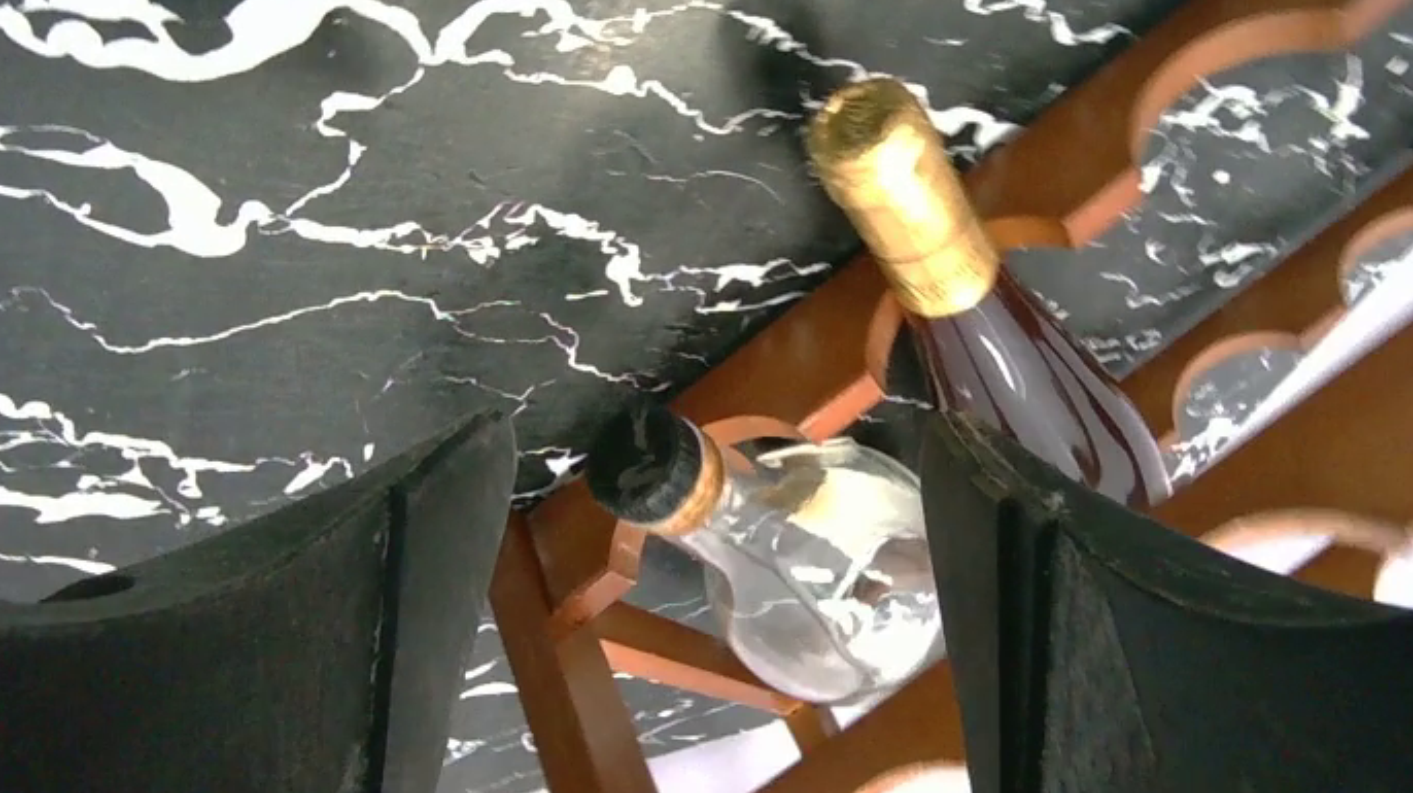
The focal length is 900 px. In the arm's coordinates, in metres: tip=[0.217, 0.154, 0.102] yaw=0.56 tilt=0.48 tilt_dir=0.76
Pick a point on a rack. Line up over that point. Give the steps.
Rack: pixel (1364, 489)
Going straight down, the gripper lands at: (546, 146)
Gap right in the picture ≈ 0.128 m
Gap up in the picture ≈ -0.042 m
Picture right, in the arm's axes = (cos(yaw), sin(yaw)) = (cos(0.56), sin(0.56)) = (0.847, 0.531)
Picture up, in the arm's axes = (-sin(yaw), cos(yaw)) = (-0.531, 0.847)
Move = gap right × picture right + gap up × picture up = 0.128 × (0.847, 0.531) + (-0.042) × (-0.531, 0.847) = (0.131, 0.032) m
Target = tip + move = (0.217, 0.154) + (0.131, 0.032) = (0.348, 0.186) m
Length of the move = √(0.131² + 0.032²) = 0.135 m
Lined up before the move (within 0.02 m)? 0.135 ≥ 0.02, so no
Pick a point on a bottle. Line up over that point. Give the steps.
Bottle: pixel (843, 639)
Going straight down, the gripper lands at: (546, 146)
Gap right in the picture ≈ 0.049 m
Gap up in the picture ≈ -0.168 m
Picture right, in the arm's axes = (cos(yaw), sin(yaw)) = (cos(0.56), sin(0.56)) = (0.847, 0.531)
Picture up, in the arm's axes = (-sin(yaw), cos(yaw)) = (-0.531, 0.847)
Move = gap right × picture right + gap up × picture up = 0.049 × (0.847, 0.531) + (-0.168) × (-0.531, 0.847) = (0.131, -0.116) m
Target = tip + move = (0.217, 0.154) + (0.131, -0.116) = (0.348, 0.038) m
Length of the move = √(0.131² + (-0.116)²) = 0.175 m
Lined up before the move (within 0.02 m)? 0.175 ≥ 0.02, so no
